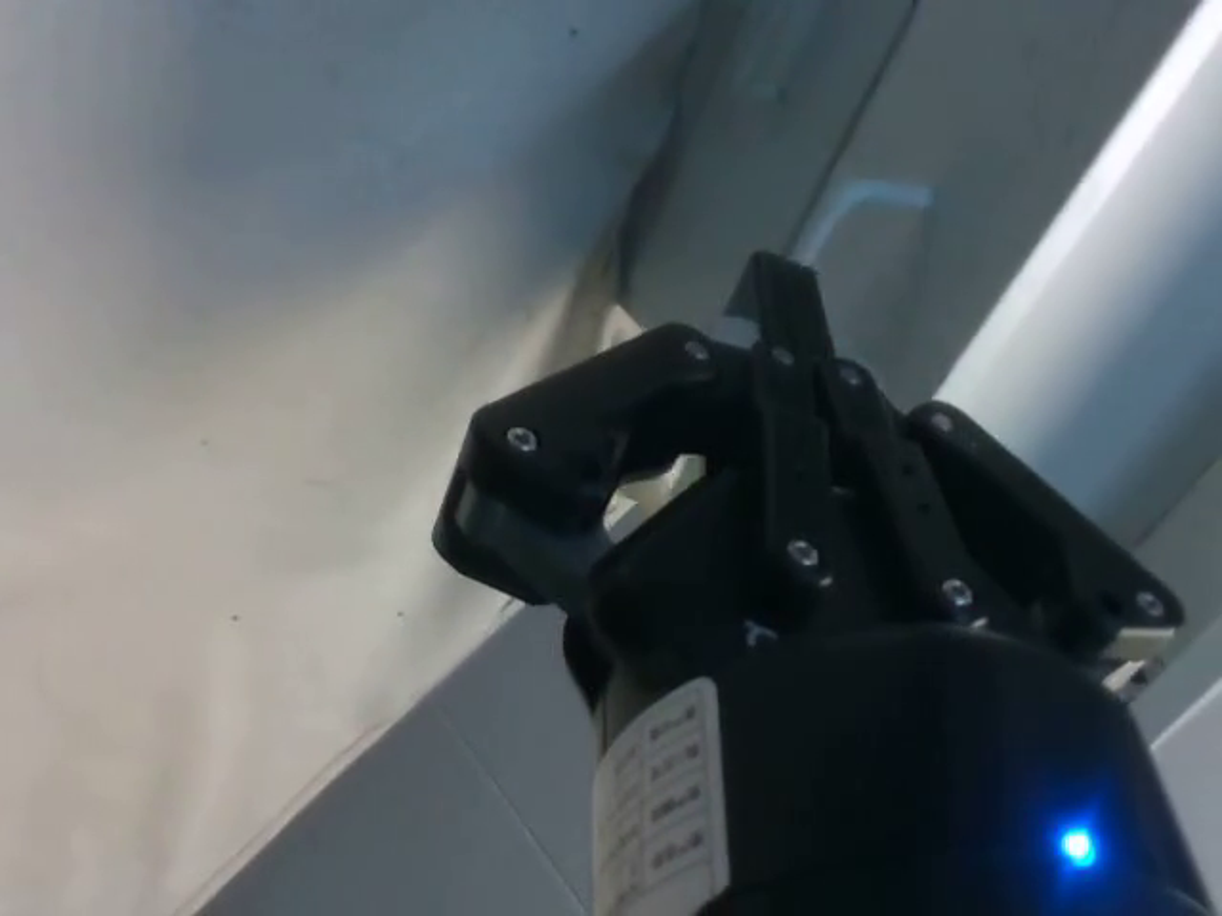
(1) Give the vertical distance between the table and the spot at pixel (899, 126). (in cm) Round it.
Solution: Around 11 centimetres
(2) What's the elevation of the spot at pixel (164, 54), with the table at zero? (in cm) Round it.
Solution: Around 0 centimetres
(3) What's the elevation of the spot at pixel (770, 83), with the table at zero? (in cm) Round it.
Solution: Around 4 centimetres
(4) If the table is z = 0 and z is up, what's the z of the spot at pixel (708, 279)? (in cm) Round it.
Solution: Around 6 centimetres
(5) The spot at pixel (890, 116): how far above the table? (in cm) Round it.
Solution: Around 11 centimetres
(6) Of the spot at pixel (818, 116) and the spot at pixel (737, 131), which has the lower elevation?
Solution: The spot at pixel (737, 131)
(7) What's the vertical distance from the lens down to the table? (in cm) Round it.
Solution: Around 35 centimetres
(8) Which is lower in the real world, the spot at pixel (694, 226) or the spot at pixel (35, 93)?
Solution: The spot at pixel (35, 93)
